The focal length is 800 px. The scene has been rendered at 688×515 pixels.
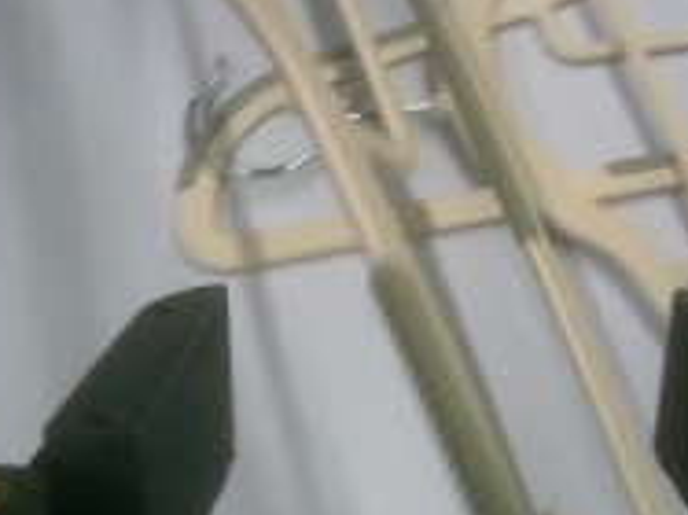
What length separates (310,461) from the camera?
0.21 m

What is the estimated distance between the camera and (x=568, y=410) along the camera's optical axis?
22.0 centimetres

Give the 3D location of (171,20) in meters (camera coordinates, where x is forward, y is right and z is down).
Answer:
(0.283, -0.060, -0.082)

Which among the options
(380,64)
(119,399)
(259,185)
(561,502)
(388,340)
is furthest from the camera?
(380,64)

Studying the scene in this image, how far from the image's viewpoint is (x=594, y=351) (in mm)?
227

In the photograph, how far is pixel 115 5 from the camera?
0.29 meters

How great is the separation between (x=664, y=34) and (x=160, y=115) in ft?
0.58

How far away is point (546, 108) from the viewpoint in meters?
0.27

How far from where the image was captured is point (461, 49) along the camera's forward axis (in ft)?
0.91

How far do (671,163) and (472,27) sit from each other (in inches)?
3.25

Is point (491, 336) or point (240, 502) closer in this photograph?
point (240, 502)

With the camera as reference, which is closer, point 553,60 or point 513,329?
point 513,329

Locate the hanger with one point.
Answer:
(461, 399)

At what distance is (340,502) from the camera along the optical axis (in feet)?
0.68

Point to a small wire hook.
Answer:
(196, 101)

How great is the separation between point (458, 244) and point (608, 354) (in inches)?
2.16

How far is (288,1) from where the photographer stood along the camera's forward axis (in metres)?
0.29

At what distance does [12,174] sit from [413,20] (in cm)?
14.4

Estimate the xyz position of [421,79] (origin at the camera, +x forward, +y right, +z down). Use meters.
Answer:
(0.273, 0.027, -0.060)
